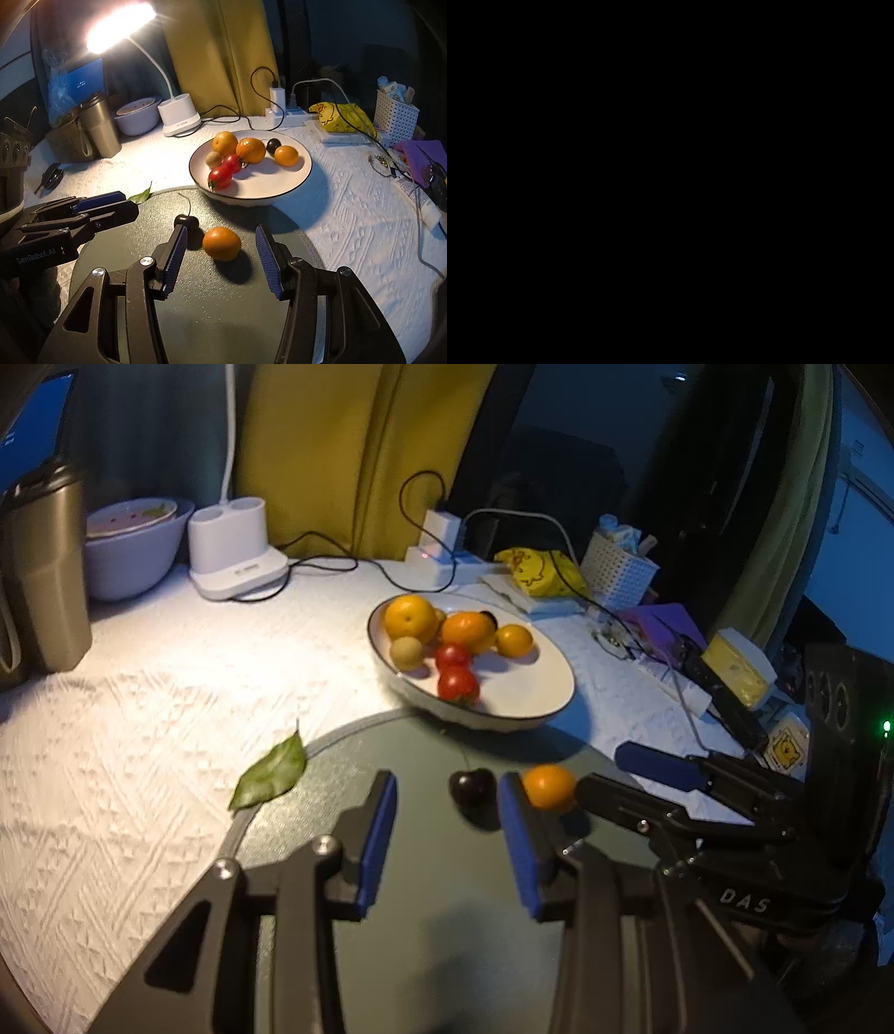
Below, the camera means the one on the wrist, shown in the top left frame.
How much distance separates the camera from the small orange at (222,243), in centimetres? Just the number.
15

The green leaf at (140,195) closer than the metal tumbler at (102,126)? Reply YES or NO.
YES

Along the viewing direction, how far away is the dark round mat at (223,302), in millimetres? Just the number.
131

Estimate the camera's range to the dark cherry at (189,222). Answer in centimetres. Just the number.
18

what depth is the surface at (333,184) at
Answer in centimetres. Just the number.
21

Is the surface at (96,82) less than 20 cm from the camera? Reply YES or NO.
NO

